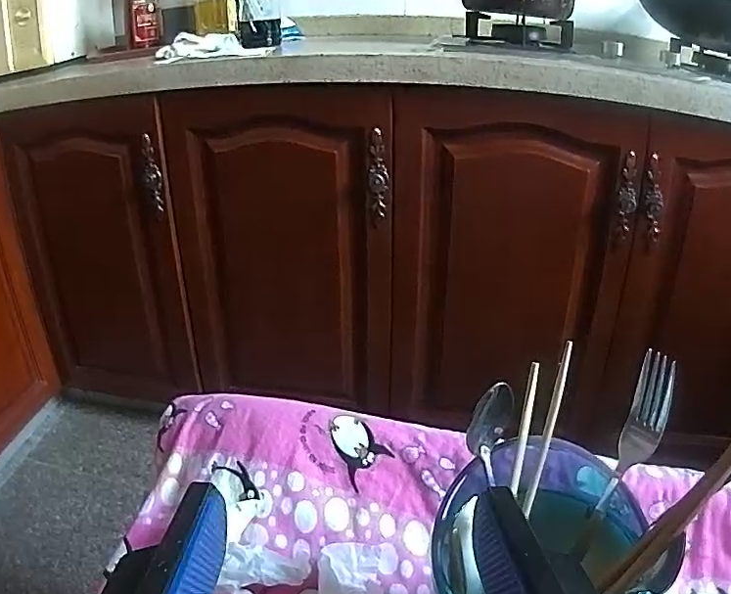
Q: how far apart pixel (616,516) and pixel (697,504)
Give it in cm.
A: 6.9 centimetres
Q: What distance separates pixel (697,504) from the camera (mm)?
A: 232 millimetres
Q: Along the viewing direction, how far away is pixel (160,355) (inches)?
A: 47.5 inches
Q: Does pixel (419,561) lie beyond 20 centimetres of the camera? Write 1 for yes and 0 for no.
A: 1
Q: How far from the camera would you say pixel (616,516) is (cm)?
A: 29.4 centimetres
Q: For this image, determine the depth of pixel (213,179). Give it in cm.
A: 100.7 centimetres
